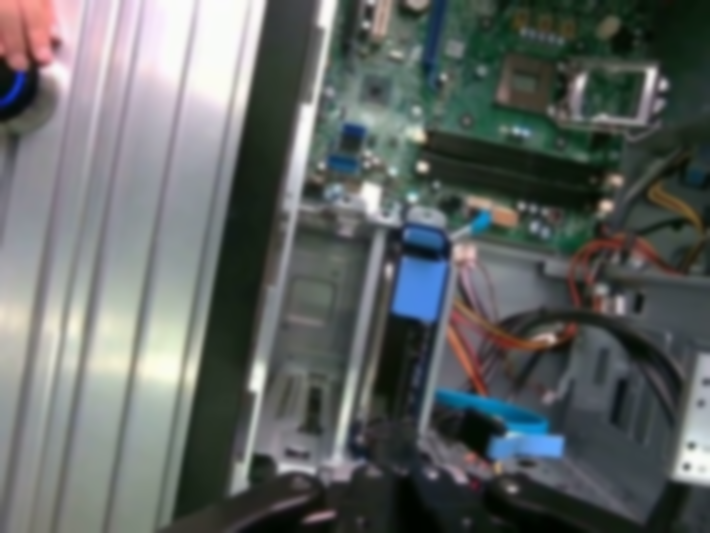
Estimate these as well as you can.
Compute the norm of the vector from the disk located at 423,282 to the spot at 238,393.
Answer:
91 mm
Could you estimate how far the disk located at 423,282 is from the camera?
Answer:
The depth is 199 mm.
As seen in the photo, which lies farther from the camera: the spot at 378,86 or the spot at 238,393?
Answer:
My answer is the spot at 378,86.
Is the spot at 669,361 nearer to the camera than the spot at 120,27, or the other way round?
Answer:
Looks like the spot at 669,361.
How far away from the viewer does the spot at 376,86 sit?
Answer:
It's about 331 mm away.
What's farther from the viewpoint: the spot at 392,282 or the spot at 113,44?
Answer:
That's the spot at 113,44.
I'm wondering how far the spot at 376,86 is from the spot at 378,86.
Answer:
About 2 mm apart.
